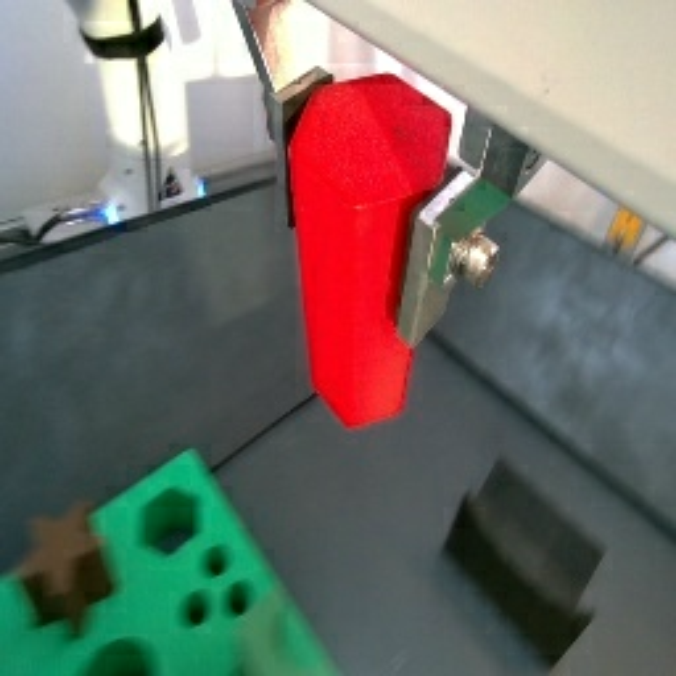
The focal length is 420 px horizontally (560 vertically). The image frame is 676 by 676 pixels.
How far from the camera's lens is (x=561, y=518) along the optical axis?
0.43 meters

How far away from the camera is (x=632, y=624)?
40.8cm

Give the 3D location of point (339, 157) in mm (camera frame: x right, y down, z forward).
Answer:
(3, -39, 117)

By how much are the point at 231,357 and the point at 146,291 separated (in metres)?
0.10

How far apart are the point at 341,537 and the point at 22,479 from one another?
0.960 feet

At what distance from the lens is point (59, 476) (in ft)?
1.20

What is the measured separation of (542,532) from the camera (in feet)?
1.44

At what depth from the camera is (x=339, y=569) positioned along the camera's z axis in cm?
40.5

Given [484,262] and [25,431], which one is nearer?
[484,262]

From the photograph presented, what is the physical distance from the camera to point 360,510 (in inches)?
17.67

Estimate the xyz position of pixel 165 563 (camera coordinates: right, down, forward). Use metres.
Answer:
(-0.135, 0.137, 0.336)

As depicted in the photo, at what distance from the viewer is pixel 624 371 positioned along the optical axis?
528 mm

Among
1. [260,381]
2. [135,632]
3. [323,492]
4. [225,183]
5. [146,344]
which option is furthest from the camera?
[225,183]

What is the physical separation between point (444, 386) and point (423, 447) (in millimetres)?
102

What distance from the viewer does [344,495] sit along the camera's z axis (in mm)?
458

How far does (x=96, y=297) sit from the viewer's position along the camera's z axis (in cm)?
39.7

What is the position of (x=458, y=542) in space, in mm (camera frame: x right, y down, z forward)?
(128, 152, 412)

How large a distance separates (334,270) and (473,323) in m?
0.53

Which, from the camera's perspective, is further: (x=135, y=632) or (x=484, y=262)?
(x=135, y=632)

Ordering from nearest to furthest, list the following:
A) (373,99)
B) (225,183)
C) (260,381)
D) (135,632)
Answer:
(373,99) < (135,632) < (260,381) < (225,183)

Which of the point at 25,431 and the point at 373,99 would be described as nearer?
the point at 373,99

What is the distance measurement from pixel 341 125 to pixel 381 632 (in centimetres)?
35.5

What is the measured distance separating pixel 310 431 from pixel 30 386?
286 millimetres
